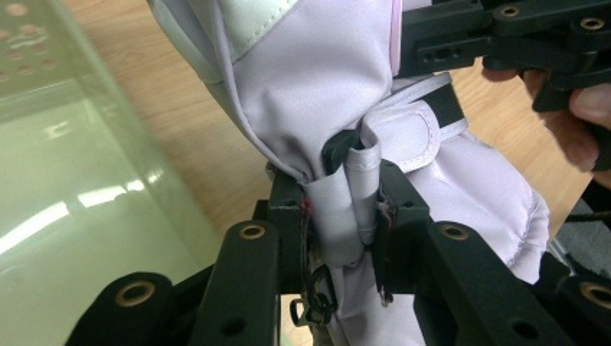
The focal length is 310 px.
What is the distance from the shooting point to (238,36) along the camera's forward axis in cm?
7.4

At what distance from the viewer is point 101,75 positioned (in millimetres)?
184

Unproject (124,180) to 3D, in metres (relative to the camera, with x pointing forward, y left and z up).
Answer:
(0.241, 0.140, -0.006)

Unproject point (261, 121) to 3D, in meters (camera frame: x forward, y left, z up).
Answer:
(0.084, 0.012, 0.014)

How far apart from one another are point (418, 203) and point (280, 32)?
53 millimetres

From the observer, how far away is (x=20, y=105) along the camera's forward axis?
23.4cm

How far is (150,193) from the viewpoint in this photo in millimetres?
243

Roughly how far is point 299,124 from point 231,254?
0.120 ft

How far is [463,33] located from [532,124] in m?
0.447

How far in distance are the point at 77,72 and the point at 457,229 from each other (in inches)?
11.09

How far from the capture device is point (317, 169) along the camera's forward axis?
0.085 metres

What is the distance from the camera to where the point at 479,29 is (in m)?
0.109

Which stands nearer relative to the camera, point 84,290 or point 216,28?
point 216,28

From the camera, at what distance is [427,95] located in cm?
10.9

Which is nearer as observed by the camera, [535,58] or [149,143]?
[535,58]

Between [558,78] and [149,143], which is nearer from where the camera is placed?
[558,78]

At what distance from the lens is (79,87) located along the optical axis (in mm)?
251

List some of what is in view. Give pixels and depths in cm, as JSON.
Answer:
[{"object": "pale green tray", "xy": [65, 180], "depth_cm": 22.8}]
